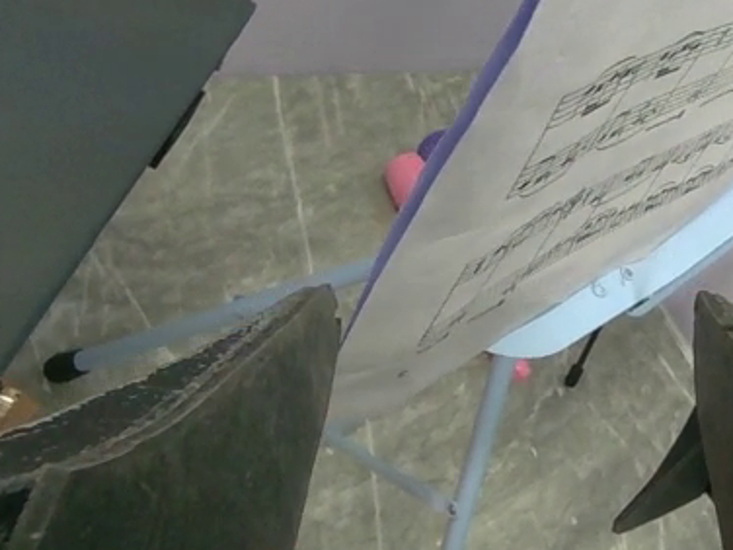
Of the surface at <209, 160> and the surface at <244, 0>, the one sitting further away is the surface at <209, 160>.
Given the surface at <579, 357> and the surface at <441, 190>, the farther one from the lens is the surface at <579, 357>.
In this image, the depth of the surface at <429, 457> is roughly 69.2 centimeters.
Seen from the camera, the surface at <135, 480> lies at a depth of 8.4 centimeters.
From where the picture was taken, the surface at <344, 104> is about 86.0 centimeters away.
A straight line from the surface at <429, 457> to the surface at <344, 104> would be 36.6 centimeters long.
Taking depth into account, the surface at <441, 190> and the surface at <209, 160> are 65.3 centimeters apart.
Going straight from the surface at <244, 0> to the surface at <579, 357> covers 53.6 centimeters.
